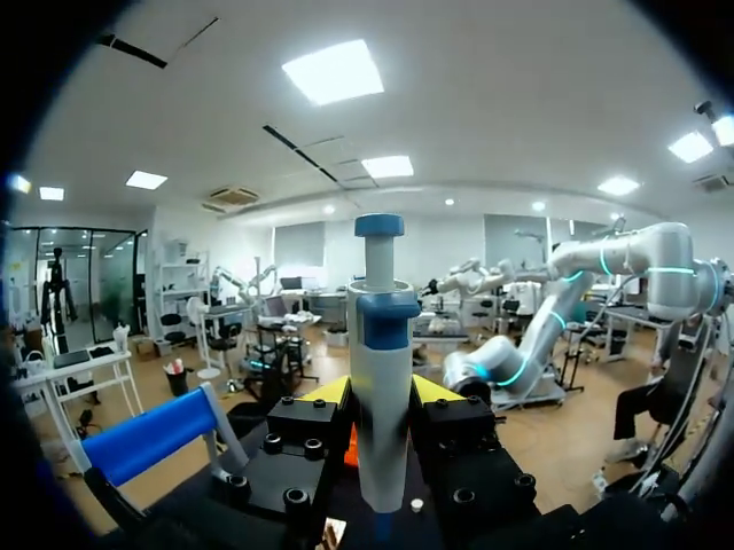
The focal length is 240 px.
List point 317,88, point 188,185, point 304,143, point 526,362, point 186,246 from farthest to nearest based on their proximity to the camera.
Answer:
point 186,246
point 188,185
point 304,143
point 317,88
point 526,362

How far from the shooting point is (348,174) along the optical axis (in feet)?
10.599

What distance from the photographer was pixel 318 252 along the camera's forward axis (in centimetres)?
556.2

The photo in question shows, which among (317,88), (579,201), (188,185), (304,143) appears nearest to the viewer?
(317,88)

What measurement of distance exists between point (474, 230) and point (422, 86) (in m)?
3.951

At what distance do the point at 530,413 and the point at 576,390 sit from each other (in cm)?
76.4

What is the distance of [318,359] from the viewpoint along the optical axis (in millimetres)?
3226

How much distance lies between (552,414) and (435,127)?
9.496ft

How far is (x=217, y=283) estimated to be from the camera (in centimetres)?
244.5

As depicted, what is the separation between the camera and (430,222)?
16.691 ft

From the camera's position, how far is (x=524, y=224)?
466.5cm

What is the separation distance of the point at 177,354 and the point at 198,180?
8.826ft

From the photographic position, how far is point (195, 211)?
3784 millimetres

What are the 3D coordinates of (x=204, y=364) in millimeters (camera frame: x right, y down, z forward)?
(-2404, 1077, 2604)

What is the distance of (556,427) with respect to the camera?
1304mm

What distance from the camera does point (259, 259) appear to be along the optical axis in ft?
9.753

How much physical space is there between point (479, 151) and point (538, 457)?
3060 mm

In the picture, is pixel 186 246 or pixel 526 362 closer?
pixel 526 362

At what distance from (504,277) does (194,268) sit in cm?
514.5

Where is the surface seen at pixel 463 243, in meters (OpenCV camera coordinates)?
(1.825, -0.938, 4.982)

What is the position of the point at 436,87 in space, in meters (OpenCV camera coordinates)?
(0.445, -1.554, 1.385)

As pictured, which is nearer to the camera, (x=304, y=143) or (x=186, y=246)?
(x=304, y=143)

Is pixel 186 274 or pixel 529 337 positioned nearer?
pixel 529 337
